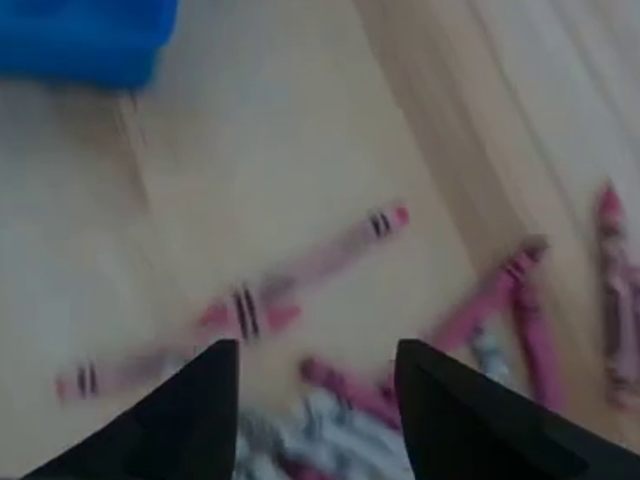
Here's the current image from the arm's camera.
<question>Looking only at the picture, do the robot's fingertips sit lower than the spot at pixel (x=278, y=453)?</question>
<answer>Nope.</answer>
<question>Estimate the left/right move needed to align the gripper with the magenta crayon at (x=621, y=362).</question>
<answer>Right by 128 millimeters.</answer>
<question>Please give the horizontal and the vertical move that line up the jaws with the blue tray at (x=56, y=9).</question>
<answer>Left by 75 millimeters, up by 66 millimeters.</answer>
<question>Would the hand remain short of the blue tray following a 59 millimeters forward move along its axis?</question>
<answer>Yep.</answer>
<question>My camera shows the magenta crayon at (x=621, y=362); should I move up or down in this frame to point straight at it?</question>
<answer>Down.</answer>
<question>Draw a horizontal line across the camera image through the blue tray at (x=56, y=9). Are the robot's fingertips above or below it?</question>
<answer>Below.</answer>
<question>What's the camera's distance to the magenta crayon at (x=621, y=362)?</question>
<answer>222 millimeters.</answer>
